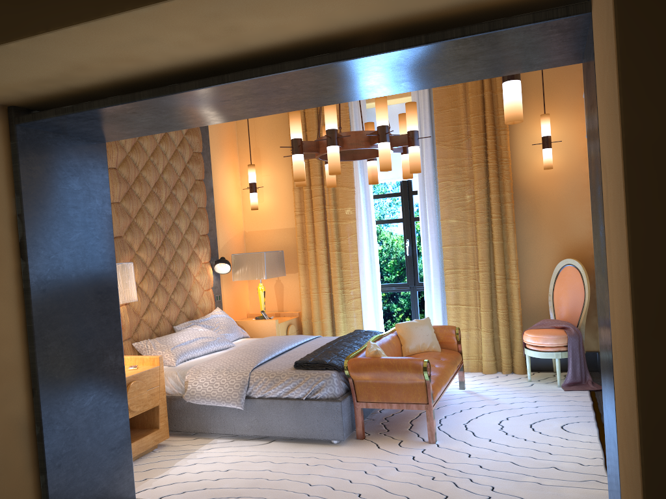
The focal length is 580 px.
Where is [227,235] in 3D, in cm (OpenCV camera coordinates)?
(-123, -30, 673)

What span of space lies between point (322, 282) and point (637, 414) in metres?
5.26

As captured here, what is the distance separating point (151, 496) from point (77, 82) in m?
2.43

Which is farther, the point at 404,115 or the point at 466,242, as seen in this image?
the point at 466,242

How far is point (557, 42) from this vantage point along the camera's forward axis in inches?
81.0

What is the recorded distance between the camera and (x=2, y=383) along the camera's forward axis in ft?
8.45

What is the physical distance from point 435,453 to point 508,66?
8.43 feet

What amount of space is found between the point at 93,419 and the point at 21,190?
1.22 m

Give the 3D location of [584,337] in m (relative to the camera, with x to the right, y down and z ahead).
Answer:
(2.37, 0.72, 5.44)

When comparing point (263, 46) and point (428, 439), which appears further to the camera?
point (428, 439)

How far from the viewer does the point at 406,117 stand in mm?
4367

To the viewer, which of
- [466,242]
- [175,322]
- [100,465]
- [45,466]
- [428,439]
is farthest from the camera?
[466,242]

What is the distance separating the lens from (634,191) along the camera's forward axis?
1288 millimetres

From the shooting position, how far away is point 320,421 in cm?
415

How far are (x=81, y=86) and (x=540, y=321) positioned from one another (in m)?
4.59

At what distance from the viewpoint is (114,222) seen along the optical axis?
4862 millimetres

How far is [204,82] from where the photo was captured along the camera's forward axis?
7.53ft

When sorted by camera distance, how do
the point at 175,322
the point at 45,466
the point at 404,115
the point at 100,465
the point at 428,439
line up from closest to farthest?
the point at 45,466 < the point at 100,465 < the point at 428,439 < the point at 404,115 < the point at 175,322

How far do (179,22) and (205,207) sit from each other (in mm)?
4475

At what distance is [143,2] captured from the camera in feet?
5.66

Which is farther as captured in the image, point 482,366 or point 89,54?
point 482,366

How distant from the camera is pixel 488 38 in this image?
77.0 inches

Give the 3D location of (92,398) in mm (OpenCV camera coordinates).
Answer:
(-1256, 715, 3005)
